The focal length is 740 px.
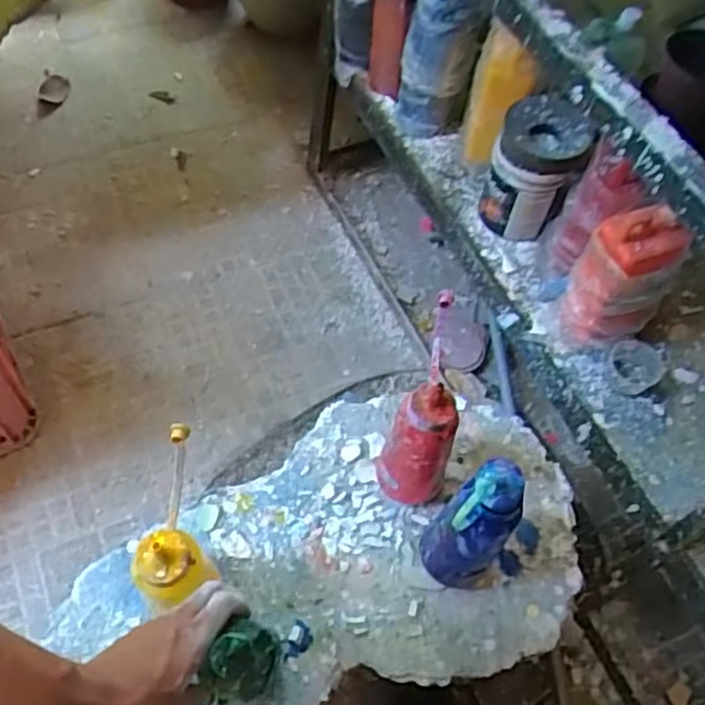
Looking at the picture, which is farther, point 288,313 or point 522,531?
point 288,313

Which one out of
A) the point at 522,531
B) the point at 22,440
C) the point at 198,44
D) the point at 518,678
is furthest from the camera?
the point at 198,44

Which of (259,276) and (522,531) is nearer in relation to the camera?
(522,531)

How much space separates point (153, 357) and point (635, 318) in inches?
31.34

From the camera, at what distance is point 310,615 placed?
75.2cm

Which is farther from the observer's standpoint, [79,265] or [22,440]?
[79,265]

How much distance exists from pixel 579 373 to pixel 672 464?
0.160 metres

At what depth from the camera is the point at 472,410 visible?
0.869 meters

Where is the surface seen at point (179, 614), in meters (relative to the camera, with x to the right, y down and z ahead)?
(-0.128, 0.195, 0.550)

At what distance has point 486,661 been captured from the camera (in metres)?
0.739

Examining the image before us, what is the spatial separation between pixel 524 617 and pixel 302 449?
296 mm

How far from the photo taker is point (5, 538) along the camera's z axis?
44.11 inches

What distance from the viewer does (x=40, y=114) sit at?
1.642 meters

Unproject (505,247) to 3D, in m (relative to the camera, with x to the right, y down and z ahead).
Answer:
(0.226, -0.154, 1.093)

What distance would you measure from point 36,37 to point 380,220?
3.031 ft

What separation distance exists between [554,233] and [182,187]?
2.726 ft

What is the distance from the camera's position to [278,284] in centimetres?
140.8

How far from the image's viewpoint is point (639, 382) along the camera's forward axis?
96.3 cm

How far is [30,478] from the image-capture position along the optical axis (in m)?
1.193

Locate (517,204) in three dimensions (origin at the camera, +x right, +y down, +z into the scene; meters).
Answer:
(0.228, -0.204, 1.025)

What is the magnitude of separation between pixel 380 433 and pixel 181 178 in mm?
932

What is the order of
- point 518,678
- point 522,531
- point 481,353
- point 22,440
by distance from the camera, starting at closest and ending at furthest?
1. point 522,531
2. point 518,678
3. point 22,440
4. point 481,353

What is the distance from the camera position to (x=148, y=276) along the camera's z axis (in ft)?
4.638
